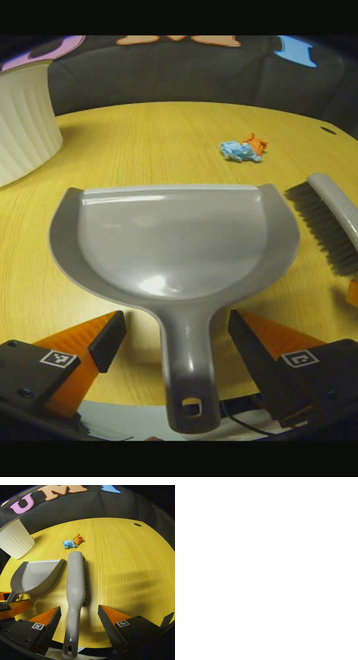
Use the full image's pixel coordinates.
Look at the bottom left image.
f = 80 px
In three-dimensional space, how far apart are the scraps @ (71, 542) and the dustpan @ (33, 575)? 19.5 cm
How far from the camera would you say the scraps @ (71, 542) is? 26.6 cm
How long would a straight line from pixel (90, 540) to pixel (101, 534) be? 7.5 cm
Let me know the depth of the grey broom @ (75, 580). 14.9 cm
